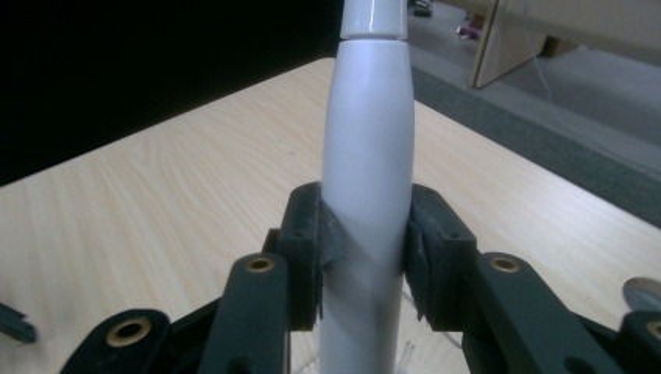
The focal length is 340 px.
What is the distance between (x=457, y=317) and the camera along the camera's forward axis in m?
0.075

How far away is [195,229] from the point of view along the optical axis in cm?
35.4

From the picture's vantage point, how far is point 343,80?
0.272ft

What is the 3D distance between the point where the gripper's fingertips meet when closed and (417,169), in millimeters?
300

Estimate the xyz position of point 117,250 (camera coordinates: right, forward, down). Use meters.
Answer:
(-0.215, 0.342, 0.064)

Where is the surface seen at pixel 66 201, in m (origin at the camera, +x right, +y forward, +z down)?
(-0.308, 0.393, 0.018)

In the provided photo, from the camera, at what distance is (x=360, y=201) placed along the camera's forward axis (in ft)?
0.277

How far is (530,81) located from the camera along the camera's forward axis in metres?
1.670

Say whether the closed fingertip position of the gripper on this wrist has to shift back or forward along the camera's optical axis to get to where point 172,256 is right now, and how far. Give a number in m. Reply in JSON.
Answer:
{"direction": "forward", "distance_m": 0.221}

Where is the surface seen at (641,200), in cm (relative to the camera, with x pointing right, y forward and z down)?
(110.0, 118.8, 4.8)

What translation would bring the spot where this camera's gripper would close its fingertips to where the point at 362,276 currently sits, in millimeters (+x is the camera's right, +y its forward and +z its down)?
(0, -24, 17)

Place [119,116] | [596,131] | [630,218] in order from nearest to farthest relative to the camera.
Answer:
[630,218], [119,116], [596,131]

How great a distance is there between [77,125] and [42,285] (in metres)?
0.330

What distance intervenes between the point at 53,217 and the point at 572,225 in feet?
1.806

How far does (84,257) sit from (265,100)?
0.309 metres

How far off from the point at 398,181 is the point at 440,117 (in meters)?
0.411

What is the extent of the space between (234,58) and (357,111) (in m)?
0.643

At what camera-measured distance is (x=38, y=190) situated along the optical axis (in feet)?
1.340

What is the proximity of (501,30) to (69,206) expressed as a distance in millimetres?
1704

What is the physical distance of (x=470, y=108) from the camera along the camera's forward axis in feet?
5.312

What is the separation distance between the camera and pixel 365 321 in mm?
93

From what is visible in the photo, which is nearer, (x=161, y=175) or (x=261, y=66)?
(x=161, y=175)

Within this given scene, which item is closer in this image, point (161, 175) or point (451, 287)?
point (451, 287)

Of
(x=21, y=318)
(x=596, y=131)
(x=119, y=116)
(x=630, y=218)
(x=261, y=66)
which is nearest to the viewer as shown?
(x=21, y=318)

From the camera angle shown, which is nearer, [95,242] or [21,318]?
[21,318]

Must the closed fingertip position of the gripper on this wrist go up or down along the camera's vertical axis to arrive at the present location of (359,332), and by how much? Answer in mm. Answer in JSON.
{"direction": "down", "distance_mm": 34}

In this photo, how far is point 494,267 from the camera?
68 mm
